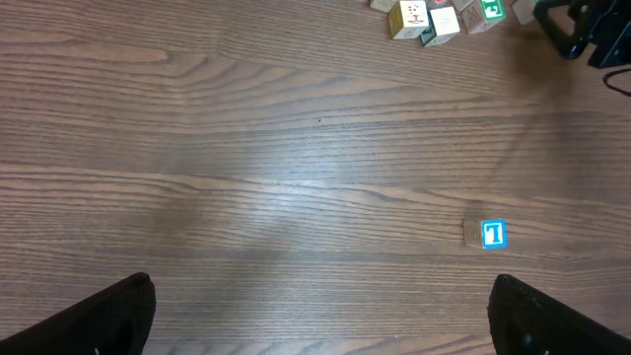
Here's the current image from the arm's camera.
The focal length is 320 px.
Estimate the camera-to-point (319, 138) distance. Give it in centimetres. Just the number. 34.3
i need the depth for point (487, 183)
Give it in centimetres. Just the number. 38.4
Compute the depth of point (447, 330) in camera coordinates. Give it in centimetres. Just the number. 36.0
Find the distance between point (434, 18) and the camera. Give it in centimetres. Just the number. 34.8
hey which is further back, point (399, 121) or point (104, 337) point (399, 121)
